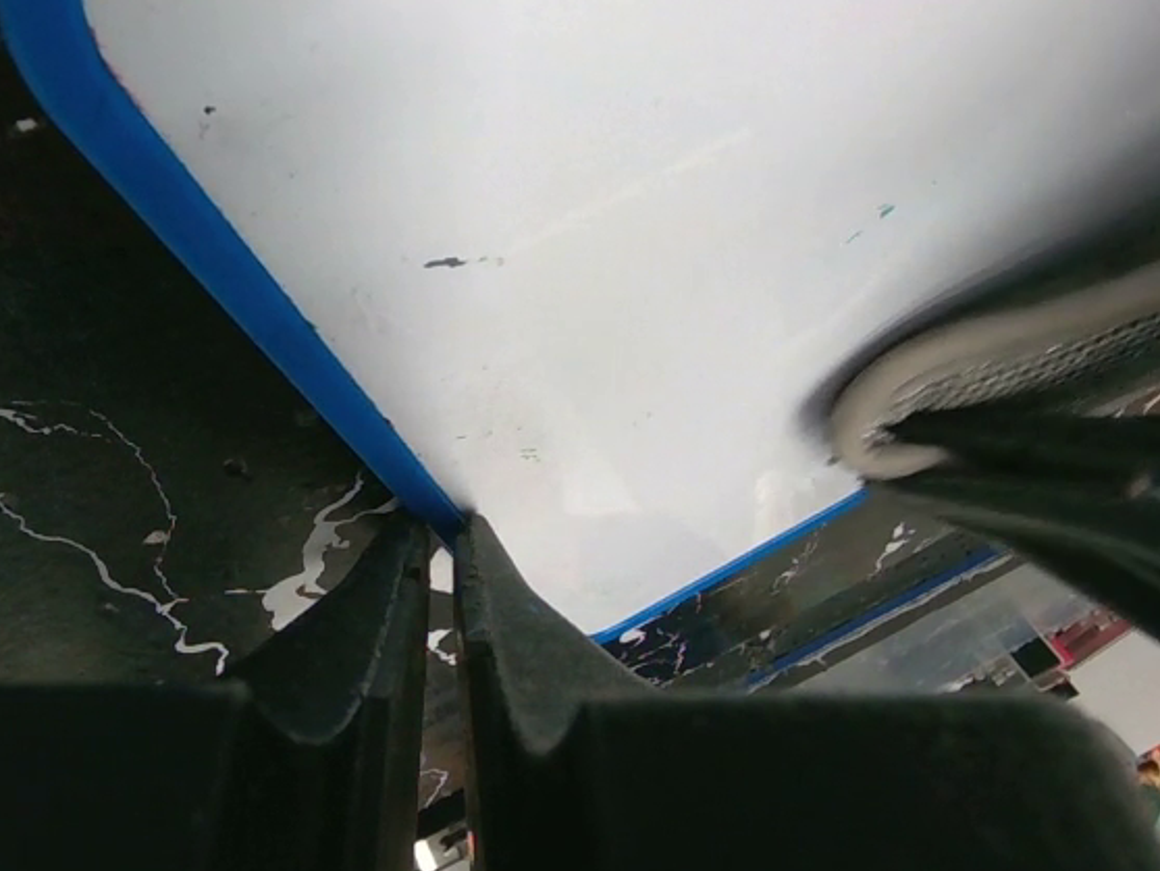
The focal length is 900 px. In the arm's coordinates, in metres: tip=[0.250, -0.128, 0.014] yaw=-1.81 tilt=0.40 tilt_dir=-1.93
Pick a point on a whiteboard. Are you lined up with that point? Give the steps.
Whiteboard: at (610, 148)
Where the gripper would land: (435, 519)
Error right in the image ≈ 0.020 m
Error up in the image ≈ 0.069 m
Image right, in the arm's axes = (cos(yaw), sin(yaw)) = (cos(-1.81), sin(-1.81)) = (-0.237, -0.972)
Image up, in the arm's axes = (-sin(yaw), cos(yaw)) = (0.972, -0.237)
Move = error right * image right + error up * image up = 0.020 * (-0.237, -0.972) + 0.069 * (0.972, -0.237) = (0.062, -0.036) m
New position = tip + move = (0.250, -0.128) + (0.062, -0.036) = (0.312, -0.164) m
Distance to move = sqrt(0.062^2 + (-0.036)^2) = 0.072 m
Lined up (within 0.02 m)? 0.072 >= 0.02, so no
